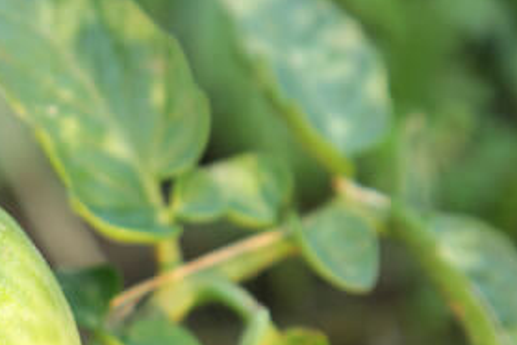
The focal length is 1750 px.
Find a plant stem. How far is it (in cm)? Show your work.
Location: (239, 256)
Edge pixels: (110, 312), (388, 197)
Size in the image = √((388 − 110)² + (312 − 197)²) = 301 px
Real size ≈ 6.7 cm
Distance from the camera = focal length × real size / size in the image = 1750 × 6.7 / 301 = 39.0 cm
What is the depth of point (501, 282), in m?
0.398
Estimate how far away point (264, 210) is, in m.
0.389
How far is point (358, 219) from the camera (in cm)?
40.2
